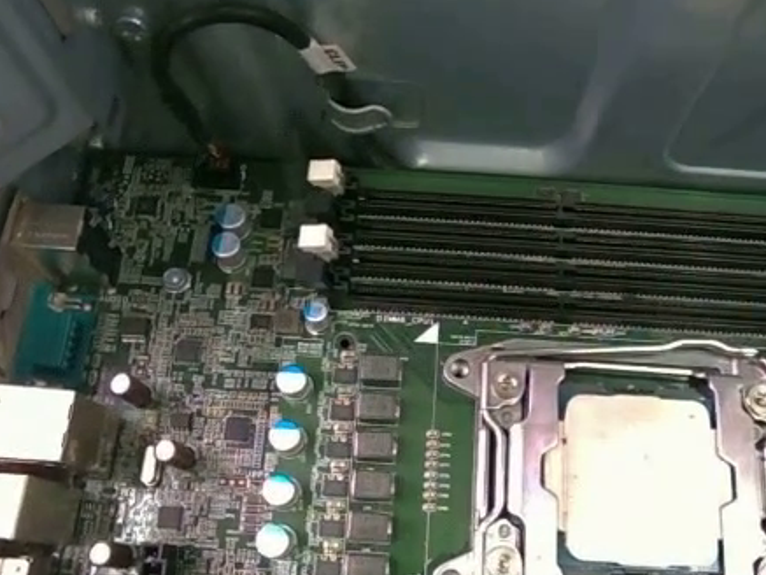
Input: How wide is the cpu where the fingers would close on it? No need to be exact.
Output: 5 centimetres.
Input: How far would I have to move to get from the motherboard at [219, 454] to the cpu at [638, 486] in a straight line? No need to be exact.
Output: 11 centimetres.
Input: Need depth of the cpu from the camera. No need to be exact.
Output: 18 centimetres.
